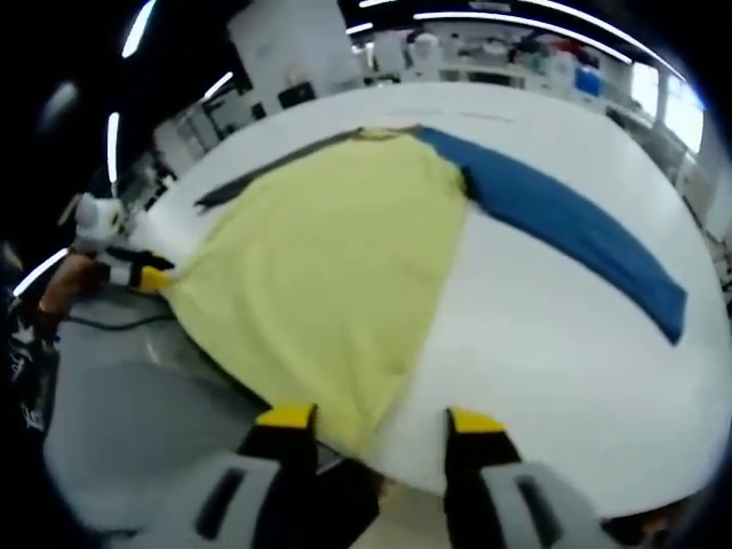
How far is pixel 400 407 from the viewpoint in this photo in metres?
0.127

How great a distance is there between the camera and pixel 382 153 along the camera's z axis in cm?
29.6

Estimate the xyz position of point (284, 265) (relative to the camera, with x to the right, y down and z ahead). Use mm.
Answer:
(-87, -30, 216)

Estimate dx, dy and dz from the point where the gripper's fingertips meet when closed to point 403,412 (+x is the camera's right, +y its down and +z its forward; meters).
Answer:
(0.004, 0.010, -0.002)

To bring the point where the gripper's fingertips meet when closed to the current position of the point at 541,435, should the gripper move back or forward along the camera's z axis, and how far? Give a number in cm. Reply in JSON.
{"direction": "back", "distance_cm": 3.2}

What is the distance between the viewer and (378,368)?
142 millimetres

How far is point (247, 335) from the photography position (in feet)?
0.596

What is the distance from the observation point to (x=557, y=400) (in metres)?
0.103

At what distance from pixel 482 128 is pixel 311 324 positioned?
419mm

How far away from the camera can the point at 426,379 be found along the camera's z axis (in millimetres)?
133

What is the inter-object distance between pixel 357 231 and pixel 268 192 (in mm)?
211

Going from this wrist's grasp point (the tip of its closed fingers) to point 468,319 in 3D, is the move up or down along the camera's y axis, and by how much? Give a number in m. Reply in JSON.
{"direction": "up", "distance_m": 0.041}

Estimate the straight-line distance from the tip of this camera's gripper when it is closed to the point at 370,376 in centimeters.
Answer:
2.1

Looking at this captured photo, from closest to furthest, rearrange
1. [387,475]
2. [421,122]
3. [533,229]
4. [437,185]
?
1. [387,475]
2. [533,229]
3. [437,185]
4. [421,122]

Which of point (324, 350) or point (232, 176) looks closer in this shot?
point (324, 350)

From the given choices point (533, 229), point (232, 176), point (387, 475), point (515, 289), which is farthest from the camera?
point (232, 176)

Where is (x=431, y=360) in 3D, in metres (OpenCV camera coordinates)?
(0.034, 0.038, 0.139)

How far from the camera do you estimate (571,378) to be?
0.106 metres

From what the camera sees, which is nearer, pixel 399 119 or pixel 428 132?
pixel 428 132

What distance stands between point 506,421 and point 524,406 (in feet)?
0.046

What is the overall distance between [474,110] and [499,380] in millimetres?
557

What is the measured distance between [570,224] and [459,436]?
0.212m

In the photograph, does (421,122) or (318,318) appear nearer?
(318,318)

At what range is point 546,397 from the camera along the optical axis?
0.107 m

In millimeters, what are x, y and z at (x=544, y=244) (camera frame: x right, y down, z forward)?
(143, -45, 163)

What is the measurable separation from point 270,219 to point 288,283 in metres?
0.127

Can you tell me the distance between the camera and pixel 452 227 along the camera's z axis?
19.2cm
